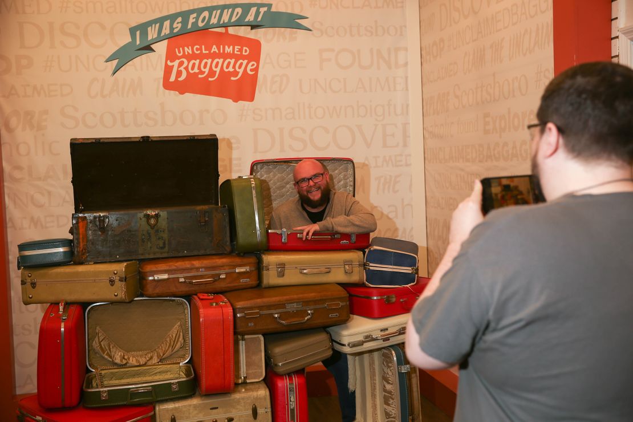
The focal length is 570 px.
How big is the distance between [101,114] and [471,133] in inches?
116

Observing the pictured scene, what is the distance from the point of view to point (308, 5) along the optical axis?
4.89 m

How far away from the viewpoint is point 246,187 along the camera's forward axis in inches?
137

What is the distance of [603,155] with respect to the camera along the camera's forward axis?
110 centimetres

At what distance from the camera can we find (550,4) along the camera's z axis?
10.9ft

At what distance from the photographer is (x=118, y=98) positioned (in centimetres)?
463

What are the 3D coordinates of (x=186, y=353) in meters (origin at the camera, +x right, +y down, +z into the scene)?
(-0.79, 0.86, 3.45)

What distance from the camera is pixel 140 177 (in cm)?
362

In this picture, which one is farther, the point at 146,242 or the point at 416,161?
the point at 416,161

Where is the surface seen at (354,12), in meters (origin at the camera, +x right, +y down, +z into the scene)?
(0.34, -1.74, 4.98)

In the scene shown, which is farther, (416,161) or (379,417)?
(416,161)

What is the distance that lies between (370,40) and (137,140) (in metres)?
2.40

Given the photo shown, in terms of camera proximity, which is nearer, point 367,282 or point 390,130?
point 367,282

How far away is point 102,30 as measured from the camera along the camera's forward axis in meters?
4.59

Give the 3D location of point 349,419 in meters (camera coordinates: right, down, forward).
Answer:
(0.21, 1.35, 3.68)

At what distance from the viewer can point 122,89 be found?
464 cm

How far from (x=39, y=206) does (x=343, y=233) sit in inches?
101

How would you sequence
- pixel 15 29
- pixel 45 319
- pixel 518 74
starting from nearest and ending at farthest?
pixel 45 319
pixel 518 74
pixel 15 29

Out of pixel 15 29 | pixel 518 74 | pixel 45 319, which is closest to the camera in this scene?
pixel 45 319

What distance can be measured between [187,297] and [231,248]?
40cm

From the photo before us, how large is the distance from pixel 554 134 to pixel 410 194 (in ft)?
13.3

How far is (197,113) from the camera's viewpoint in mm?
4754

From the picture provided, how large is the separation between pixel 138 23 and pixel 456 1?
100 inches
